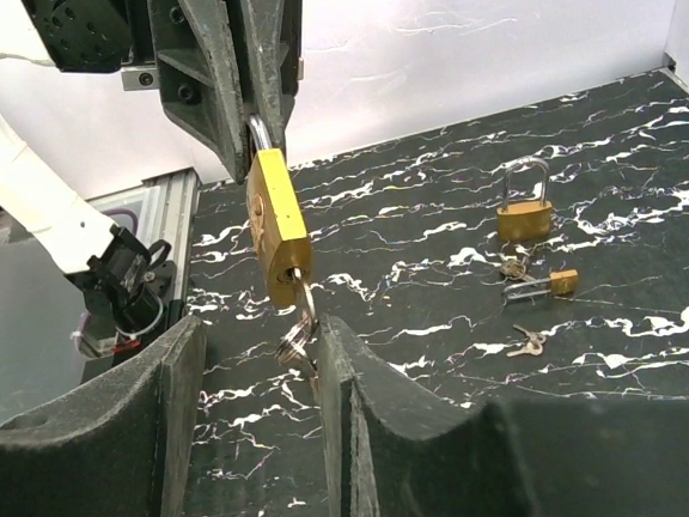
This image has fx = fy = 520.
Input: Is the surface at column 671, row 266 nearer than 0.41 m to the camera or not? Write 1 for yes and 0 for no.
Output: 0
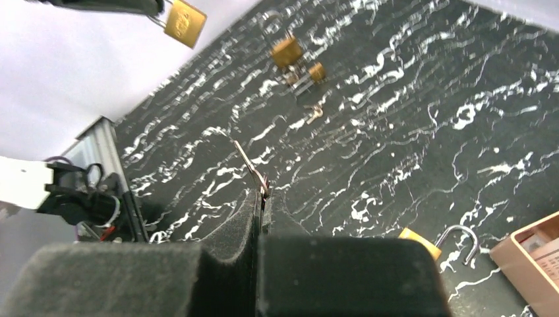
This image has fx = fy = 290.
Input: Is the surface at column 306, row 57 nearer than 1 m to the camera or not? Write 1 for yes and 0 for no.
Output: 1
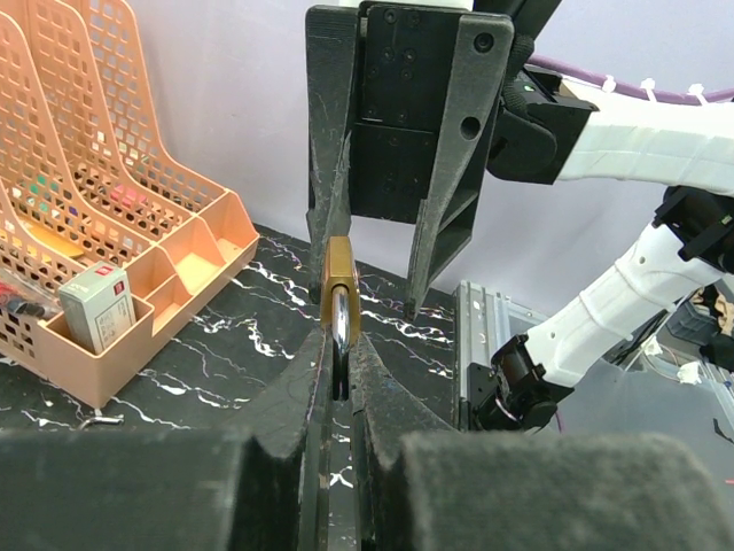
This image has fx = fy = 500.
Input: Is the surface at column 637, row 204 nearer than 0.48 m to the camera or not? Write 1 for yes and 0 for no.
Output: 0
